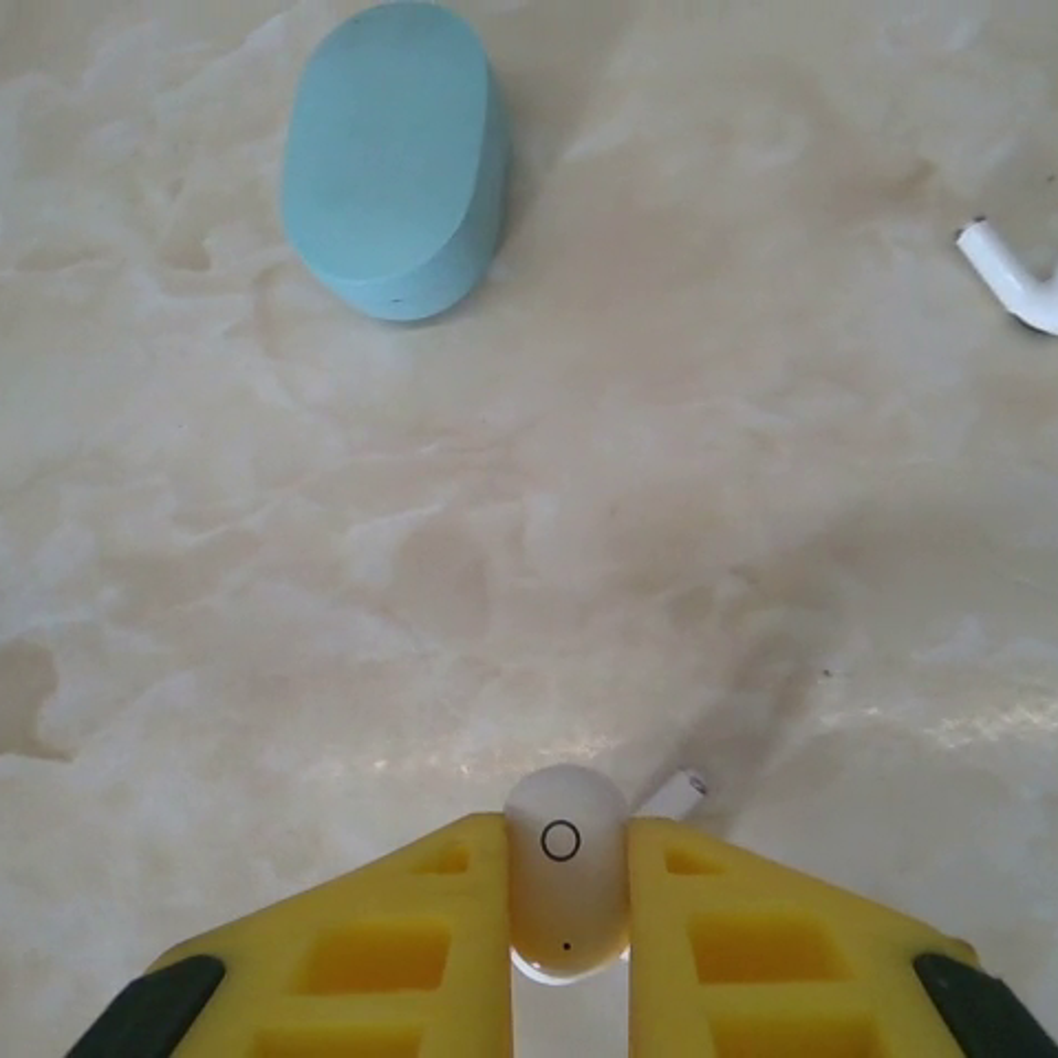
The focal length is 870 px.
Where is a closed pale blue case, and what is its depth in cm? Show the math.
Pixel: (395, 153)
Edge pixels: (283, 160), (508, 160)
Apparent span = 508 − 283 = 225 px
True span ≈ 4.3 cm
Distance from the camera = focal length × true span ÷ apparent span = 870 × 4.3 ÷ 225 = 16.6 cm
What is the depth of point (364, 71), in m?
0.16
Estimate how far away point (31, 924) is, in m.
0.17
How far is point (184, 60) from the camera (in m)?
0.21
